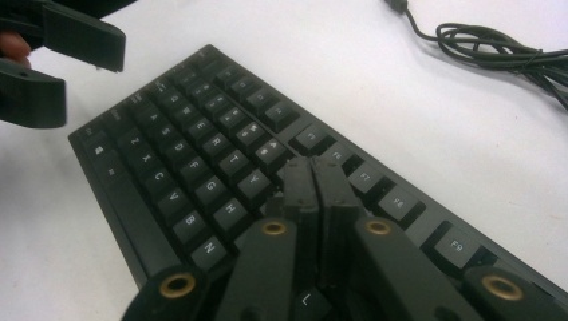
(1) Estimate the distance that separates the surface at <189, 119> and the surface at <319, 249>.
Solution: 13.9cm
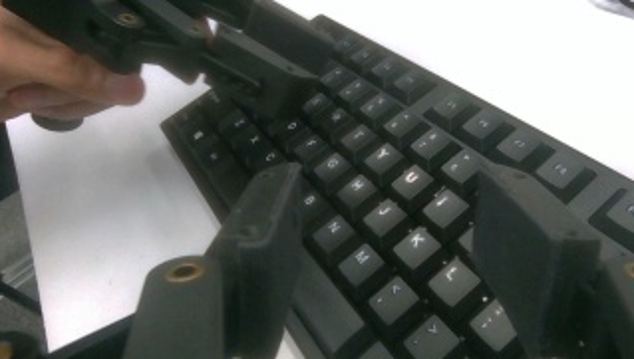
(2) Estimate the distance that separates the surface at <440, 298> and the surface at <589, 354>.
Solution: 7.7cm
